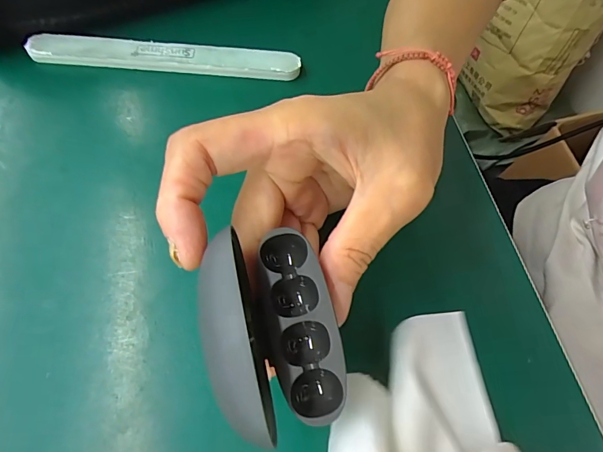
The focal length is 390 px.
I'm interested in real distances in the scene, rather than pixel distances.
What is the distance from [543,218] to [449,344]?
0.748ft

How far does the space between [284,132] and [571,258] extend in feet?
0.931

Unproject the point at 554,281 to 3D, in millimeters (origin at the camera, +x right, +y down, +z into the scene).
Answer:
(195, 43, 301)

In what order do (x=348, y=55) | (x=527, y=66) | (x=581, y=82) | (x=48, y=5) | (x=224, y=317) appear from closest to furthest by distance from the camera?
(x=224, y=317), (x=48, y=5), (x=348, y=55), (x=527, y=66), (x=581, y=82)

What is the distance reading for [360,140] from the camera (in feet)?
0.485

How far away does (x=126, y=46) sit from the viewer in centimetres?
25.6

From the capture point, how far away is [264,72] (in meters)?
0.256

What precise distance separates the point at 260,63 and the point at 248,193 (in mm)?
143

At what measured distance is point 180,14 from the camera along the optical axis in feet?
0.931

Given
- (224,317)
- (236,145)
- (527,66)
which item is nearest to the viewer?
(224,317)

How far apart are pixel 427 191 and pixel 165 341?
0.134 meters

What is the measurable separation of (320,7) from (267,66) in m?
0.105

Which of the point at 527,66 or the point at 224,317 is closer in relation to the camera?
the point at 224,317

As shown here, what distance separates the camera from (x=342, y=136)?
144mm

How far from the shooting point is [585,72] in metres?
0.902

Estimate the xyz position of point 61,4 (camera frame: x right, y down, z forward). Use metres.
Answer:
(-0.152, -0.140, 0.247)

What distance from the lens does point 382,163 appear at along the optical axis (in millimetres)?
150

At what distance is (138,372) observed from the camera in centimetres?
17.4

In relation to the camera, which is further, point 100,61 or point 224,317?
point 100,61

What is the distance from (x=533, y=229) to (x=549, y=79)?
696mm

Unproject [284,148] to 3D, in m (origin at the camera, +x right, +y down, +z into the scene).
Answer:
(-0.006, -0.028, 0.141)

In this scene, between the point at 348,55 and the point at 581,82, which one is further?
the point at 581,82

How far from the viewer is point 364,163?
0.491 ft
